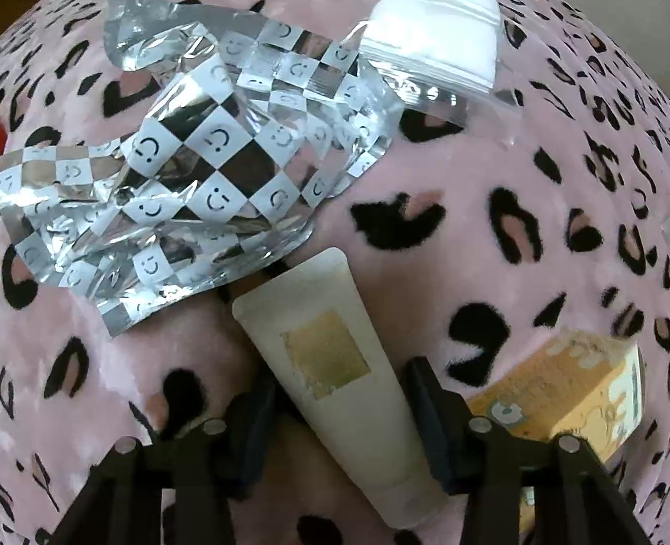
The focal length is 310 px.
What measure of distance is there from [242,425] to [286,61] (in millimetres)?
115

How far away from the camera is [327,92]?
100 mm

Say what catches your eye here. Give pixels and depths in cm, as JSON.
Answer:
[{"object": "cream tube", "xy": [341, 377], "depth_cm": 9.7}, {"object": "crumpled silver checkered foil bag", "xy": [194, 168], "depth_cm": 7.0}]

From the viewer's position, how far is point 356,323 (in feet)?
0.33

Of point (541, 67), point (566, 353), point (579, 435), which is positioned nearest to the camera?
point (579, 435)

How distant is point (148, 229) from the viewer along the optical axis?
2.97 inches

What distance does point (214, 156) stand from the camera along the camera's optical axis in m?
0.07

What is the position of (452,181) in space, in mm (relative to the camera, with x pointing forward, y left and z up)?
(114, -46, 36)

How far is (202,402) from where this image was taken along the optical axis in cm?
9.2

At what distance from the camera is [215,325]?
0.10 metres

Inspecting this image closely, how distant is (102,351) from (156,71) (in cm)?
9.9

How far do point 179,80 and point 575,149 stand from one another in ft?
0.61

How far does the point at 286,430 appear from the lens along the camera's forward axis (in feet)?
0.32

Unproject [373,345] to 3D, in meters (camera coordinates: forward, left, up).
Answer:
(0.099, -0.012, -0.023)

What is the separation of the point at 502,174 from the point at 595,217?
0.232 ft

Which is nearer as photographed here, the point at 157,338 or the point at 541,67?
the point at 157,338

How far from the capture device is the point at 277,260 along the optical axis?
4.20 inches

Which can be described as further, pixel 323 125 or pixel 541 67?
pixel 541 67
